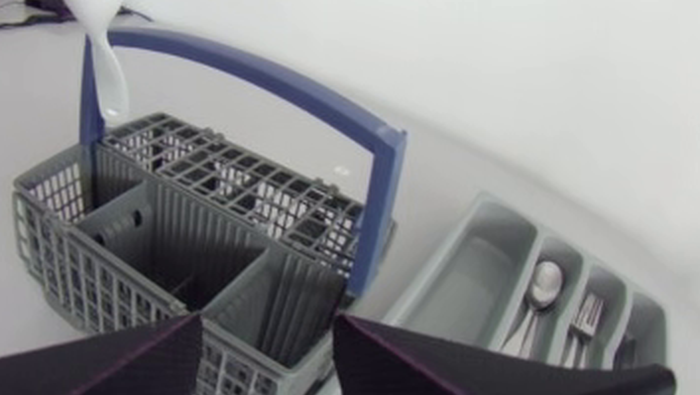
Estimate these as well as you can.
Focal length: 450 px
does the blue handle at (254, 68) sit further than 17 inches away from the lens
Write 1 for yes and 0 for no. 0
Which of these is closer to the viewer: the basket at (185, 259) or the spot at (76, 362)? the spot at (76, 362)
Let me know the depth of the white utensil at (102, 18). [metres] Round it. 0.13 metres
